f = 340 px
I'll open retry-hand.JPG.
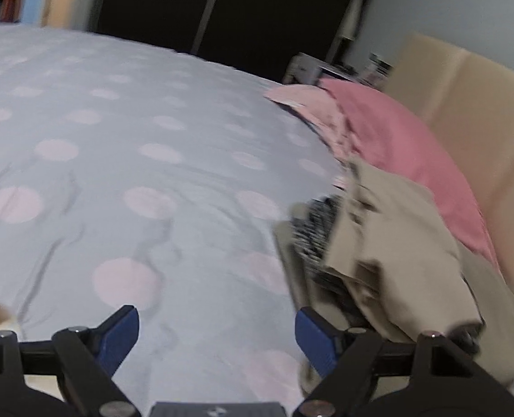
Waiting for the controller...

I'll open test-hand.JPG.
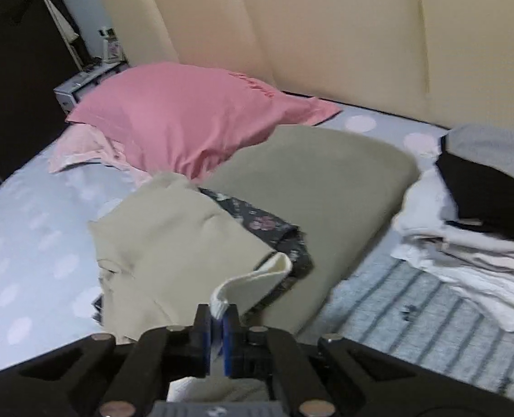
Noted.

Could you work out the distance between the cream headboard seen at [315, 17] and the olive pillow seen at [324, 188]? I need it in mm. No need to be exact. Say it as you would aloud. Four hundred ninety millimetres
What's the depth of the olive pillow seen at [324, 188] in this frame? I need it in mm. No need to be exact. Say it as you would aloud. Five hundred forty-five millimetres
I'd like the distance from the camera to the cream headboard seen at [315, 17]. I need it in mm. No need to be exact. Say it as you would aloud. Seven hundred forty-eight millimetres
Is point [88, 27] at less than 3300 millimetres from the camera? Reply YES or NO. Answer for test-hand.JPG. YES
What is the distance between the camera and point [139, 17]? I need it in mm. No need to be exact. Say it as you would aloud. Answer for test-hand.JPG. One thousand two hundred twenty-four millimetres
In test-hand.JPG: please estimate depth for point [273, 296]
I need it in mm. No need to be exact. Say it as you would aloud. Four hundred forty-three millimetres
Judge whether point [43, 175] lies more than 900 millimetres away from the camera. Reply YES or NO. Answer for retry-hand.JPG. NO
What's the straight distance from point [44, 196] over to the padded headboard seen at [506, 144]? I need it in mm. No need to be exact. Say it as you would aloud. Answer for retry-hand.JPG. One thousand two hundred eleven millimetres
